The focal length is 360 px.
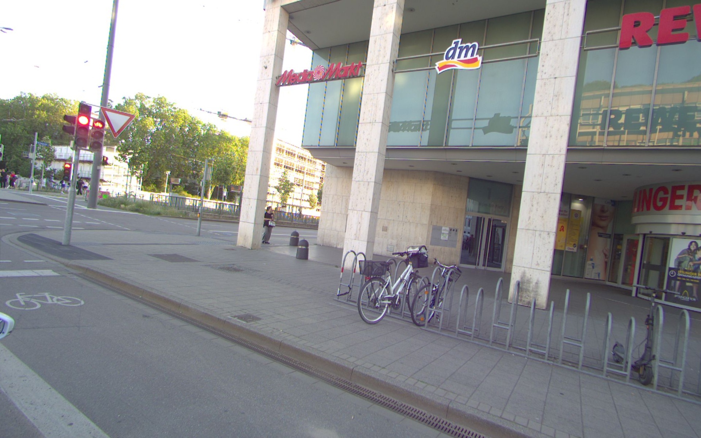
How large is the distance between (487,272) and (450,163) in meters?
5.53

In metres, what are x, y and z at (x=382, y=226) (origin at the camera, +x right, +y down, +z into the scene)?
(1.48, -0.13, 17.86)

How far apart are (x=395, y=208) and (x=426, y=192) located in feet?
5.63

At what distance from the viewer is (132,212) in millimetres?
25985

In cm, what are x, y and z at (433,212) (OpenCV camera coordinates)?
(380, -73, 1680)

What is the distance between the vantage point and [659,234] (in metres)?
13.0

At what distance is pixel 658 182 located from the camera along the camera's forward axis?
12.8 meters

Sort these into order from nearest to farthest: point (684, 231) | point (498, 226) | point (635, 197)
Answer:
point (684, 231) → point (635, 197) → point (498, 226)

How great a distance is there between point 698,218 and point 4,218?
23943mm

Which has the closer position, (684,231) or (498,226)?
(684,231)

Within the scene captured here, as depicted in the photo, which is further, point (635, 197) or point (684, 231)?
point (635, 197)

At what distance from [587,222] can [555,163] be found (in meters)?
13.9

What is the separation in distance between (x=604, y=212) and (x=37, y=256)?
73.1 feet

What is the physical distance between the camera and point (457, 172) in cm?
1603

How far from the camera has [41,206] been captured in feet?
65.1

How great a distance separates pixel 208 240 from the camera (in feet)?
50.2

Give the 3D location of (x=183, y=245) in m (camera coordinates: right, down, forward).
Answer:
(-5.95, 0.57, 12.66)

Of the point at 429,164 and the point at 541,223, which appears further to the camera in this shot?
the point at 429,164

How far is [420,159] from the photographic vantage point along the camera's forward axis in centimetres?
1453

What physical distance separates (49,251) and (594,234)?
2168cm

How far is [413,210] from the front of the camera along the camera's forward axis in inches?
676

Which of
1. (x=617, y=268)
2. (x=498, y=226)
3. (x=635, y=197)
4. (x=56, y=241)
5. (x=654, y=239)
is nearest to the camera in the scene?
(x=56, y=241)

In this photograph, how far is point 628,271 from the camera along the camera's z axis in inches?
726
